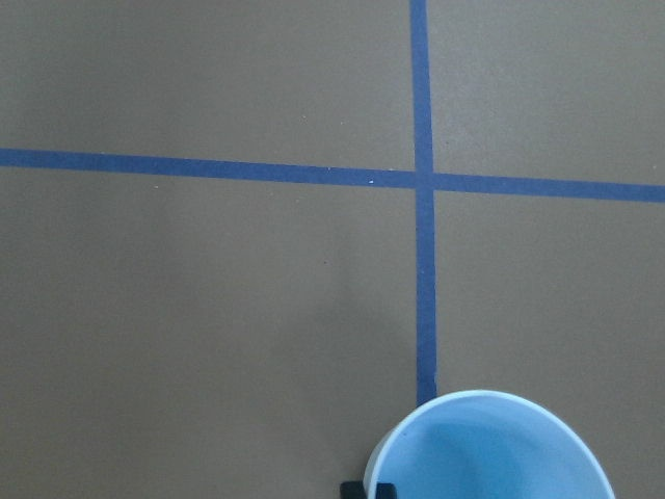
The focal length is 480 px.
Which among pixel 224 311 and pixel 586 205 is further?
pixel 586 205

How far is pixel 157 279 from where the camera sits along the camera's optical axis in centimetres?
24.0

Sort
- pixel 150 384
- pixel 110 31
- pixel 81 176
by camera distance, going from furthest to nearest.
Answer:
pixel 110 31 → pixel 81 176 → pixel 150 384

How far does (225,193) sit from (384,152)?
8.8cm

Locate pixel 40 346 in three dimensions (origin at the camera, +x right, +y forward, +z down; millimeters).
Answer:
(-139, 229, 45)

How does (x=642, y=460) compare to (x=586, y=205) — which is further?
(x=586, y=205)

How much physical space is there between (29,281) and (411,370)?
193mm

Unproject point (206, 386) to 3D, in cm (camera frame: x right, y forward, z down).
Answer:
(-6.0, 22.9, 6.4)

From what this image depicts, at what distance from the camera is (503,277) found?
0.249m

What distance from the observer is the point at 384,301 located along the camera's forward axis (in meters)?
0.243

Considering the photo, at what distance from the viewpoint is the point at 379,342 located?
0.780 ft

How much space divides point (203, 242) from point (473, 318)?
0.466ft

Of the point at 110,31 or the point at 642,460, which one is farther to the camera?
the point at 110,31

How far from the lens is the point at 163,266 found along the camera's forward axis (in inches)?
9.51

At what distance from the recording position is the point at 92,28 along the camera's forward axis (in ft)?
0.893

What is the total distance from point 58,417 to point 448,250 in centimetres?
20.5

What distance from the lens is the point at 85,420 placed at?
0.223 metres

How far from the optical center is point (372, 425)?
22.8 centimetres

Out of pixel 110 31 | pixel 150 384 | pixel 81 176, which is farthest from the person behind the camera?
pixel 110 31

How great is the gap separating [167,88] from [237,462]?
197mm

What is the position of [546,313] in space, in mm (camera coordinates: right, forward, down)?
(109, 246, 32)

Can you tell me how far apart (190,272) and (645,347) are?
233 mm

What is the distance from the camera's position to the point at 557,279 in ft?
0.820
